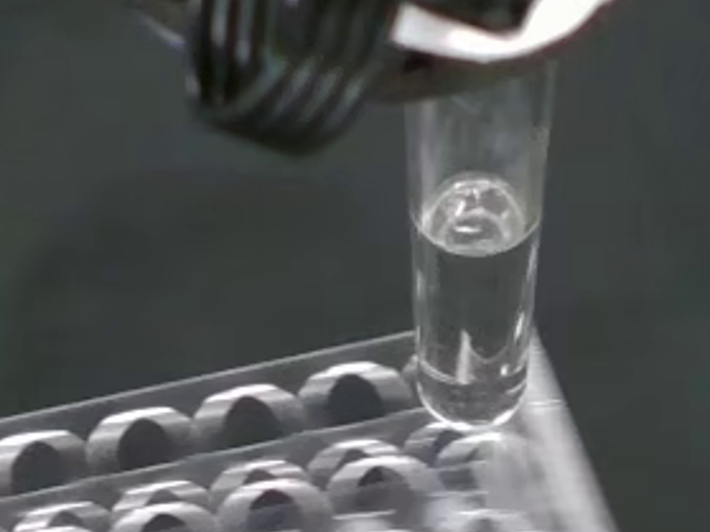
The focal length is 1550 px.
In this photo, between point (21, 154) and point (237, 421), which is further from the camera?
point (21, 154)

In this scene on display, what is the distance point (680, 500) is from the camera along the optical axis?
1.339ft

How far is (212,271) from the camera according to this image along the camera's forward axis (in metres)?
0.454

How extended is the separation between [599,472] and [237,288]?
0.116 meters

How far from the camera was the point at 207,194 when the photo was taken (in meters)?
0.471

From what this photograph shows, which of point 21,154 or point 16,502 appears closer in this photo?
point 16,502

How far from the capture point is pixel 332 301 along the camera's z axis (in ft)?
1.467

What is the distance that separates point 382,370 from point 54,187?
0.403ft

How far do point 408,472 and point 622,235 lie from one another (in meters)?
0.105

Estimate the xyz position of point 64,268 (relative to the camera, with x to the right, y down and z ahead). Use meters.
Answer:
(-0.085, 0.001, 0.455)

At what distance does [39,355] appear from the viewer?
1.432 feet

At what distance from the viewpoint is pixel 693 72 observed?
49.9 cm

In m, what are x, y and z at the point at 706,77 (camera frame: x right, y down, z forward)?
(0.110, -0.059, 0.498)

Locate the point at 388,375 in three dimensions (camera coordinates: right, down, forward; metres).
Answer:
(0.009, 0.030, 0.423)

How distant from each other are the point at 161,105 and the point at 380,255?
91mm

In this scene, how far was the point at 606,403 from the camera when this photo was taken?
0.426m

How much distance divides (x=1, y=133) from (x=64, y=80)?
0.093 ft

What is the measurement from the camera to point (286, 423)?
416 millimetres

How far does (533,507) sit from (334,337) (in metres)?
0.079

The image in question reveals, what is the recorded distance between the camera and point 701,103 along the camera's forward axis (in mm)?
491
